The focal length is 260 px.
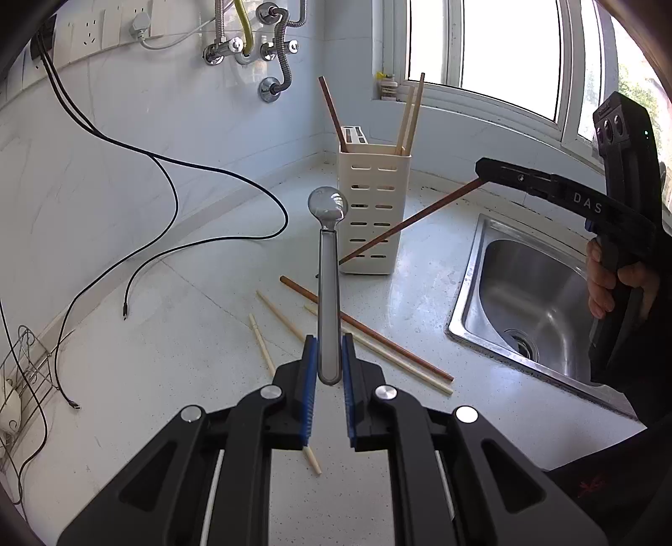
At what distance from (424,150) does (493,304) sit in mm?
416

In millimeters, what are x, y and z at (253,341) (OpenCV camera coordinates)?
(-89, 67, 277)

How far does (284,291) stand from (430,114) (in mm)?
544

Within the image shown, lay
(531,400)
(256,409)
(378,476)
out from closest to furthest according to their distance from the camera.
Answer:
(256,409), (378,476), (531,400)

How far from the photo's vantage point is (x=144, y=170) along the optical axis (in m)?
0.319

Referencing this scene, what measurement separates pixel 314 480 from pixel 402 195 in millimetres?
298

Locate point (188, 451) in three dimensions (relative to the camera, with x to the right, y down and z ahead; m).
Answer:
(-0.037, 0.043, 0.048)

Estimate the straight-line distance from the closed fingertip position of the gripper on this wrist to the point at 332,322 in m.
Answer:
0.015

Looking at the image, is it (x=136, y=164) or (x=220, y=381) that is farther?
(x=136, y=164)

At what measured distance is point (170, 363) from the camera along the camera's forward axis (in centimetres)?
24.7

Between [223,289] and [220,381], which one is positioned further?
[223,289]

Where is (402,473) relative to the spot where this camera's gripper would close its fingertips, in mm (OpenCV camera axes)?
(16, 9, -86)

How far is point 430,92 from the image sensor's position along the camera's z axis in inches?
20.00

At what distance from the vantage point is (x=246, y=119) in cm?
45.1

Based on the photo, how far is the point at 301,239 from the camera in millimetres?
423

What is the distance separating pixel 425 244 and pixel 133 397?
0.483 meters

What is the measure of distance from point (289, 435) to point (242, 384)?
20.0cm

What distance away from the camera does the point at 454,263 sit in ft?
1.247

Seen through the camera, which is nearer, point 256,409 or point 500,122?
point 256,409

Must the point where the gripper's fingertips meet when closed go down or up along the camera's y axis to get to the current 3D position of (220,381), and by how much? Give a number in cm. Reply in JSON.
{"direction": "down", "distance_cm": 7.0}

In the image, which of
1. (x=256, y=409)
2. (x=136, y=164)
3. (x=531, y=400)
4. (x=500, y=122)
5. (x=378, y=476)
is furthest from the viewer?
(x=500, y=122)

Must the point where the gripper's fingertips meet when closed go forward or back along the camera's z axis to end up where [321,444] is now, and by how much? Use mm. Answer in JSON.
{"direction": "forward", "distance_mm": 64}

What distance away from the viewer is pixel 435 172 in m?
0.590

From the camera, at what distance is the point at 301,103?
557 mm

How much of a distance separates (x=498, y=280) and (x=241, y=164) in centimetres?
63.9

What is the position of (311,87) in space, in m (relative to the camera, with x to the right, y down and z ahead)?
(-0.058, -0.522, 0.550)

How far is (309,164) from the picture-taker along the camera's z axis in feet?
2.269
